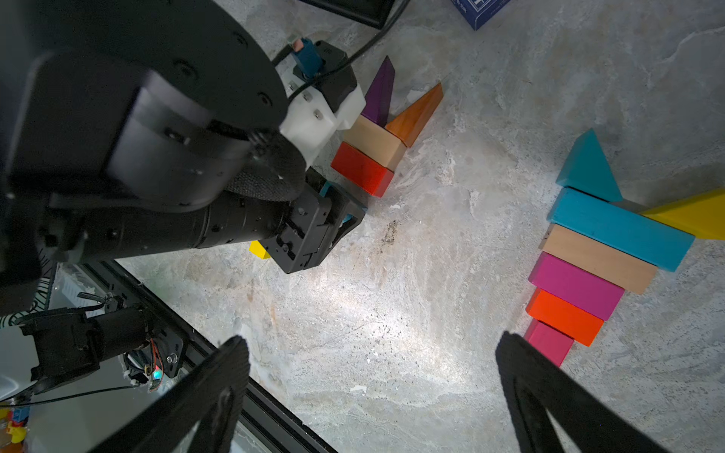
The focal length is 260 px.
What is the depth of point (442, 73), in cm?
26.7
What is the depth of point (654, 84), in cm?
21.1
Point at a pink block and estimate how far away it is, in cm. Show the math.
Position in the image: (587, 291)
Edges: (567, 301), (583, 270)
Span in pixels = √((583 - 567)² + (301 - 270)²) = 35 px
True span ≈ 2.8 cm
Distance = focal length · true span / span in pixels = 260 · 2.8 / 35 = 20.8 cm
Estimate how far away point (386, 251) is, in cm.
28.2
